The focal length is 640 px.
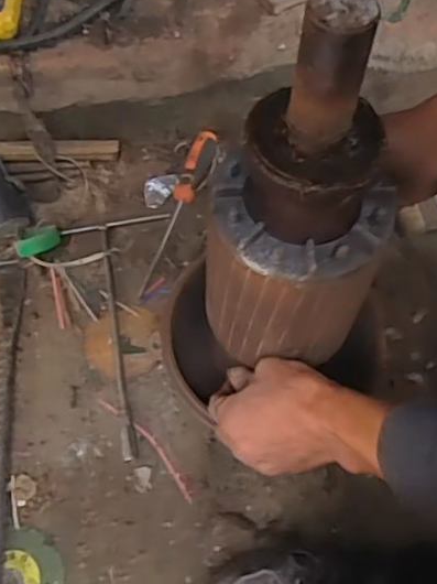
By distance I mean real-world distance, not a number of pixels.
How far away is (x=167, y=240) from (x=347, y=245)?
423mm

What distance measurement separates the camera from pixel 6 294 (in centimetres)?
77.6

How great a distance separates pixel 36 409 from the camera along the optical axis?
2.397ft

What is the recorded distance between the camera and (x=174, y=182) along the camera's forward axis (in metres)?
0.872

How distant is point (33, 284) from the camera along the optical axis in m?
0.796

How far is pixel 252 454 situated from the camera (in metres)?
0.528

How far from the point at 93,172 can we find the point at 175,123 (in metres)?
0.134

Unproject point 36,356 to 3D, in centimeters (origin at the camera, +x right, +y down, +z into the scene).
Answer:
(-21.3, 7.2, 75.9)

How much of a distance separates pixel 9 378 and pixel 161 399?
17.1 centimetres

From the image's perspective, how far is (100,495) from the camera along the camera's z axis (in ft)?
2.264

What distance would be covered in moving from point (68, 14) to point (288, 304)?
57.0 centimetres

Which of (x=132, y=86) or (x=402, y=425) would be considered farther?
(x=132, y=86)

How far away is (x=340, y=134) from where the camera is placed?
37.5 centimetres

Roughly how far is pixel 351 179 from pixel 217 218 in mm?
111

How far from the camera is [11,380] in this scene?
73.6cm

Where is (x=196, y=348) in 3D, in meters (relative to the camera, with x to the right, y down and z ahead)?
(-0.024, 0.055, 0.682)

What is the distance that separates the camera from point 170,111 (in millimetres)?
843

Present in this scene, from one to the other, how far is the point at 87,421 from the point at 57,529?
10.8 cm

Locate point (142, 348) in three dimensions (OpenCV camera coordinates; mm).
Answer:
(-89, 62, 759)
